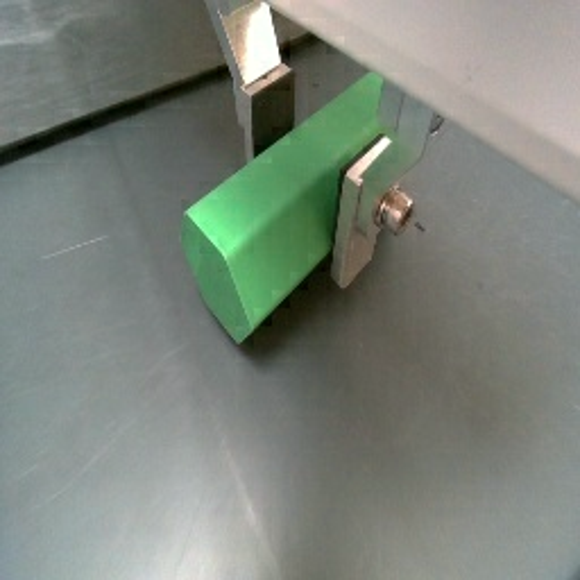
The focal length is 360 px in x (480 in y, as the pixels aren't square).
range to the surface at (157, 114) - 21.6 cm
camera range to the surface at (64, 134) - 20.7 cm
the surface at (279, 393) ↔ the surface at (64, 134) distance - 17.7 cm
